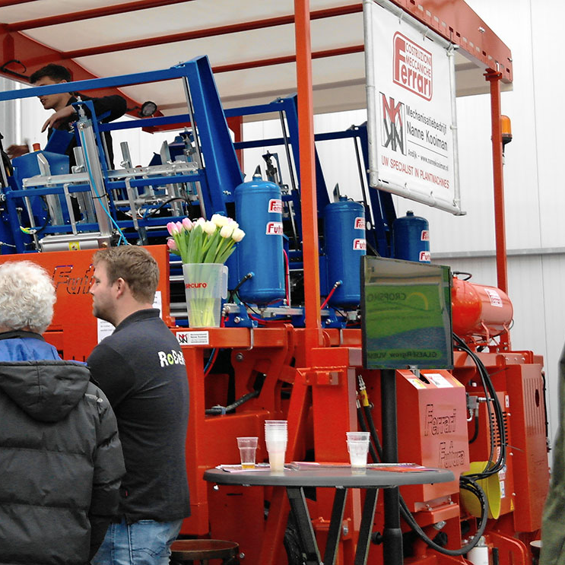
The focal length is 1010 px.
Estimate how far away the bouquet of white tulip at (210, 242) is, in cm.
479.3
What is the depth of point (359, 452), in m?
4.09
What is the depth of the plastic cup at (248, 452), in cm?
419.1
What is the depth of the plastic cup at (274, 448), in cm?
405.9
